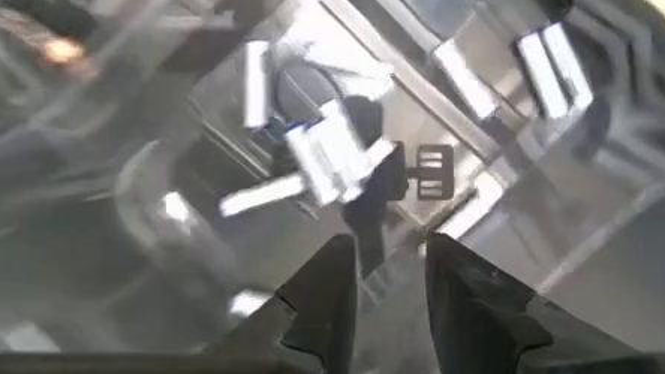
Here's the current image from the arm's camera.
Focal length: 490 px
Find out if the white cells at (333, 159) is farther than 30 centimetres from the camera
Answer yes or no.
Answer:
no
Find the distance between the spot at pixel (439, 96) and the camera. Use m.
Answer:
0.238 metres
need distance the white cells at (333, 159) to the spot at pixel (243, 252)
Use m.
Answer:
0.068 metres
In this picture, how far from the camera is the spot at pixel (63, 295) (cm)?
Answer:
26.6 centimetres
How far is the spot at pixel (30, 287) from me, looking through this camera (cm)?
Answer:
26.6 centimetres
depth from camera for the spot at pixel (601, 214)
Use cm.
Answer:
24.1 centimetres
